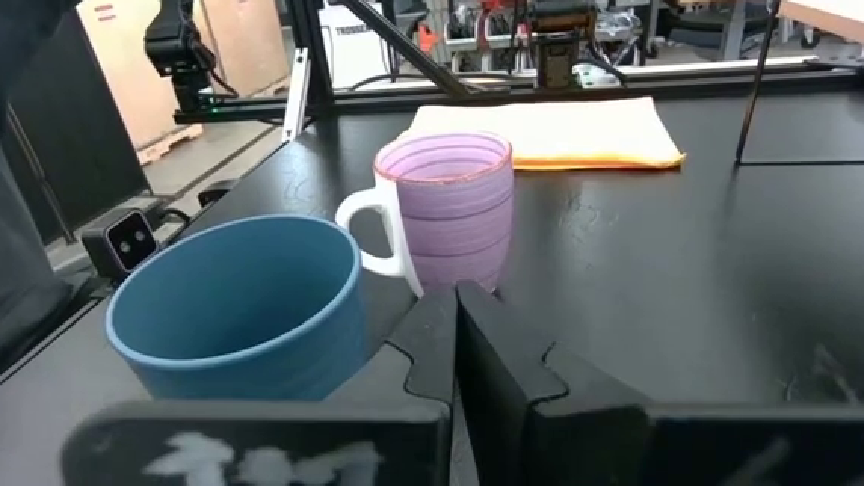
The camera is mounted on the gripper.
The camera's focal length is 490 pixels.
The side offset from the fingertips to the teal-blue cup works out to 80 mm to the left.
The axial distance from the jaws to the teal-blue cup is 86 mm.
